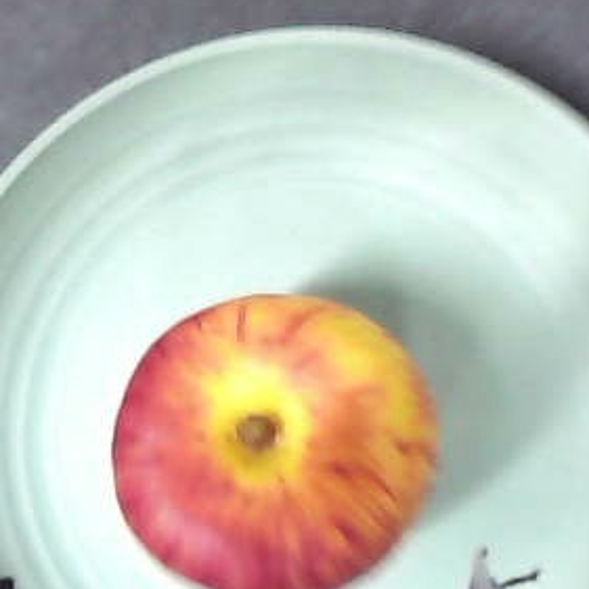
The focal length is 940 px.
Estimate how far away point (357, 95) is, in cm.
22.6
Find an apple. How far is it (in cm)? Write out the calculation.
Pixel: (273, 430)
Opposite edges: (114, 448), (437, 448)
Span in the image = 437 - 114 = 323 px
Actual span ≈ 6.7 cm
Depth = focal length * actual span / span in the image = 940 * 6.7 / 323 = 19.5 cm
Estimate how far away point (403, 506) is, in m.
0.19
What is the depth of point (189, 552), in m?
0.19
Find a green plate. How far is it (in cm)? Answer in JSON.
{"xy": [382, 172], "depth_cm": 23.6}
